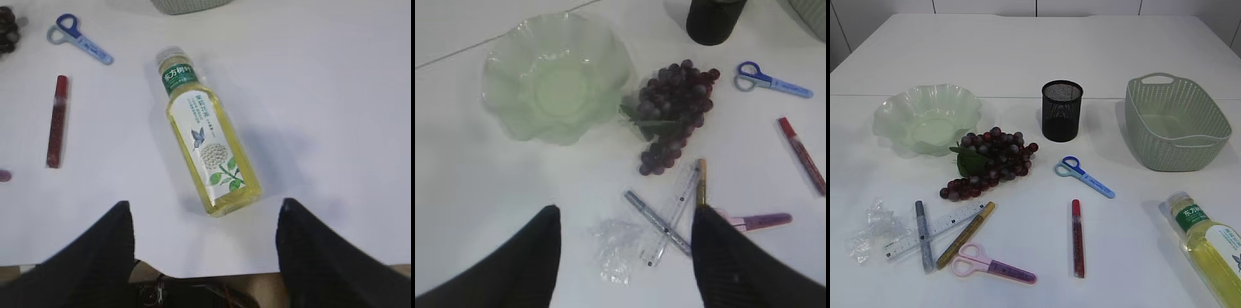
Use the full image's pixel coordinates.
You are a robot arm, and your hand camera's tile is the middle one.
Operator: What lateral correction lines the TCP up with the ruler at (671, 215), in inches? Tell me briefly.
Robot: Should be 2.8 in right.
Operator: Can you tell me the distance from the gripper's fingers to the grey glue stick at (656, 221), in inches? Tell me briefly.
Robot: Around 13.8 in to the grey glue stick at (656, 221).
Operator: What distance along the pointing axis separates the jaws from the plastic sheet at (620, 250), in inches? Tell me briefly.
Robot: Approx. 10.6 in.
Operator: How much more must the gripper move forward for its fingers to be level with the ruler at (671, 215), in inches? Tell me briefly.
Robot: Approx. 11.6 in.
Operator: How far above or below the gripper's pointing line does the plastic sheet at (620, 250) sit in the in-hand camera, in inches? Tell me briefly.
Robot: Moving 9.2 in down aligns it.
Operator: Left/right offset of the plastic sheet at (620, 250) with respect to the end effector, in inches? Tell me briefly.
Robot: Just about 0.2 in left.
